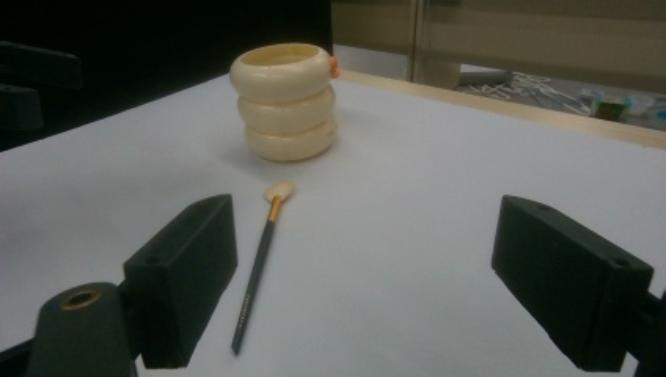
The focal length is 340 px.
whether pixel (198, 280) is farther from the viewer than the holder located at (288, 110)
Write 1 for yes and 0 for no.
0
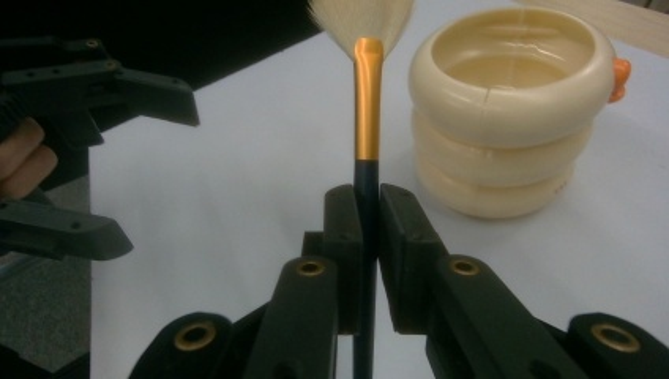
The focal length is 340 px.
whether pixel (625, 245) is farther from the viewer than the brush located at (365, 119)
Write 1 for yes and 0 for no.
1
